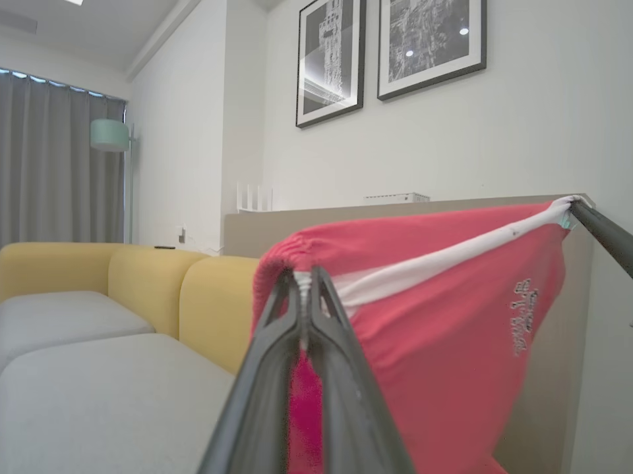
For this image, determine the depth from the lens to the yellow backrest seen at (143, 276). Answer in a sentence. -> The yellow backrest seen at (143, 276) appears at a camera distance of 168 centimetres.
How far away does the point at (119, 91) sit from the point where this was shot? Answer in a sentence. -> By my estimate, the point at (119, 91) is 304 centimetres from the camera.
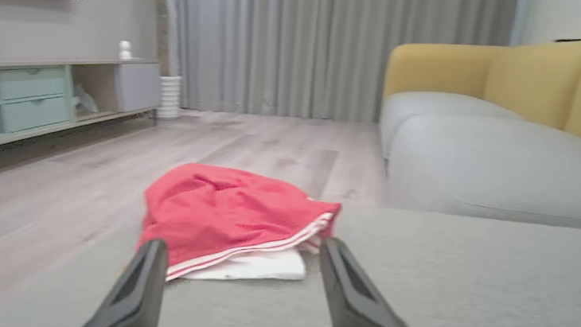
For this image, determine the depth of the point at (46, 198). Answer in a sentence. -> The point at (46, 198) appears at a camera distance of 145 centimetres.
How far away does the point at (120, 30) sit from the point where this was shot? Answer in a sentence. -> By my estimate, the point at (120, 30) is 305 centimetres from the camera.
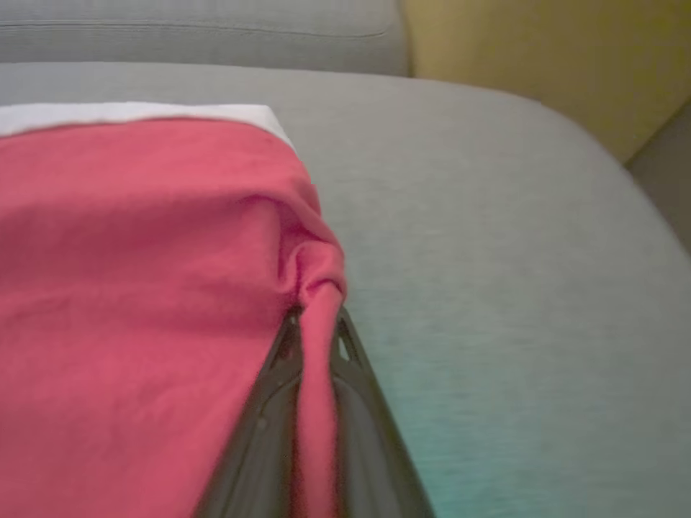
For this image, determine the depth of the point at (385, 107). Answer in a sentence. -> The point at (385, 107) appears at a camera distance of 27 centimetres.
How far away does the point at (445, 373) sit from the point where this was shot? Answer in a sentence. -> By my estimate, the point at (445, 373) is 15 centimetres from the camera.
